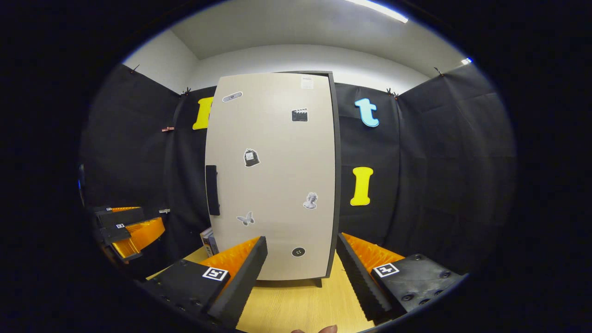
Q: closer to camera: the small box at (206, 241) or point (414, 129)?
A: the small box at (206, 241)
Q: Say how far the small box at (206, 241) is from point (178, 185).
A: roughly 56.2cm
Q: Estimate the extra distance from the camera to point (377, 104) compared with point (178, 185).
A: roughly 17.8cm
Q: Tell me how far into the scene point (365, 223) sits, measured from the camera.
A: roughly 95.9cm
